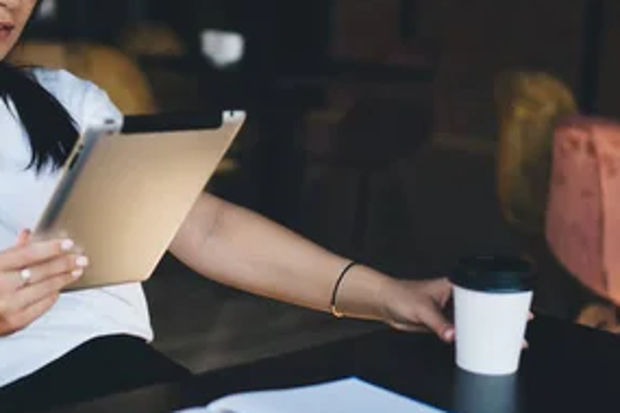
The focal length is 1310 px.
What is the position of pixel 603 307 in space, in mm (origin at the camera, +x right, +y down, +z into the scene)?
(770, 266, 3519)

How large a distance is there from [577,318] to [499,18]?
16.0 feet

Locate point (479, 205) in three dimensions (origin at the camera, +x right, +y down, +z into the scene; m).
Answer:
(0.81, -0.01, 6.36)

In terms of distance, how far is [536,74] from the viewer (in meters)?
3.98

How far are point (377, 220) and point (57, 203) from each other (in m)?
4.94

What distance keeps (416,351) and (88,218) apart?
449 millimetres

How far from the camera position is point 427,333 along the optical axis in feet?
5.25

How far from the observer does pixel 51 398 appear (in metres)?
1.61

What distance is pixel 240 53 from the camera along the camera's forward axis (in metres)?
5.17

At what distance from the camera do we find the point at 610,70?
7893mm

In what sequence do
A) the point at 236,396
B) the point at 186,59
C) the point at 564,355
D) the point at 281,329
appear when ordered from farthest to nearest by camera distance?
the point at 186,59 → the point at 281,329 → the point at 564,355 → the point at 236,396

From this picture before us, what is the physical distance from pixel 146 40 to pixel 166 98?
305 mm

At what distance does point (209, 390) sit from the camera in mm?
1342

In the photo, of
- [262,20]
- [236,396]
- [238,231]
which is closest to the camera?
[236,396]

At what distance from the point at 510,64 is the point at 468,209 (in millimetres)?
2092

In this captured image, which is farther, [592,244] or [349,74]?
[349,74]

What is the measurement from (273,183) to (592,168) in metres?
2.00

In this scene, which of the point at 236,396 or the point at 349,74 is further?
the point at 349,74

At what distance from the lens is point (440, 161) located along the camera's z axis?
7366mm

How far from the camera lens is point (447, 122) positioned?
8337mm

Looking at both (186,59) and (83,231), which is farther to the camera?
(186,59)

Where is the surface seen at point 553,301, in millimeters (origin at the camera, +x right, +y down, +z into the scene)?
(894, 349, 4908)

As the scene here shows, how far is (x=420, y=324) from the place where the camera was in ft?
5.26
